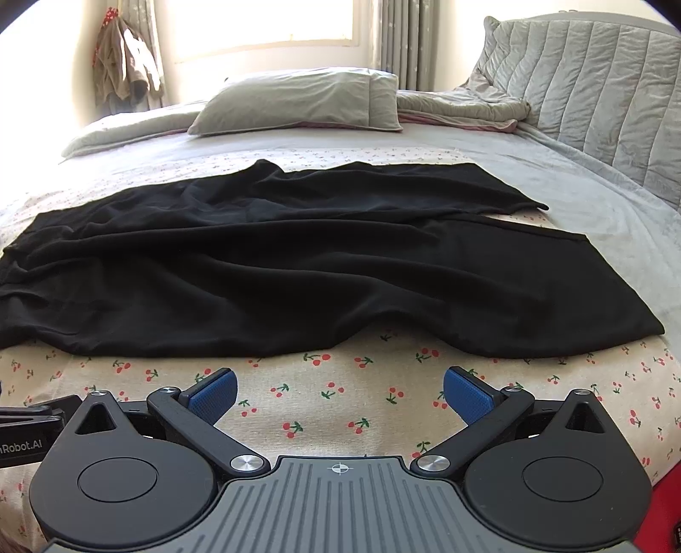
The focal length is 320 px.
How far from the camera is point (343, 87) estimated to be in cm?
81.5

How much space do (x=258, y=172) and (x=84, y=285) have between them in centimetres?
30.0

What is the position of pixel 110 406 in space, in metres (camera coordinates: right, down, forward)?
(-0.065, 0.032, 0.067)

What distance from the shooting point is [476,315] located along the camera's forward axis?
242 millimetres

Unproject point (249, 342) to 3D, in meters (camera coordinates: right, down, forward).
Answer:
(-0.065, 0.035, 0.215)

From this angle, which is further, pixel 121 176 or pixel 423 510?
pixel 121 176

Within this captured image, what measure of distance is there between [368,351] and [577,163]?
1.011 m

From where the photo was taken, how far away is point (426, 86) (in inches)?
82.24

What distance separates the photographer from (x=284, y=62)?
1935 millimetres

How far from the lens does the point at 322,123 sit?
83.5 cm

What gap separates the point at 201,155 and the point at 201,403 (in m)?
0.734

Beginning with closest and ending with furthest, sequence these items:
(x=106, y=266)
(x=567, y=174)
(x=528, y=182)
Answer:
(x=106, y=266) → (x=528, y=182) → (x=567, y=174)

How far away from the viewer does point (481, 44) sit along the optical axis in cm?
134.3

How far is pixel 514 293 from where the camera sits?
0.257m

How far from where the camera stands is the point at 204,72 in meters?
1.861

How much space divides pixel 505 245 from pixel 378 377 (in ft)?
0.801

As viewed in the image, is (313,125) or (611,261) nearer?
(611,261)

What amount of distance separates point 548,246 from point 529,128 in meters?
0.966

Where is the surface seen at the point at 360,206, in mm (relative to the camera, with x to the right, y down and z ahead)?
(23, -111, 397)

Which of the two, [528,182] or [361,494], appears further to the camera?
[528,182]

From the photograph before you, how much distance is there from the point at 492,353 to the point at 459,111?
1.135m

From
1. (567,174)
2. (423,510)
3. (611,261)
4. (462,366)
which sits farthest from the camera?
(567,174)

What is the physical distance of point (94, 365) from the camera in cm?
19.1
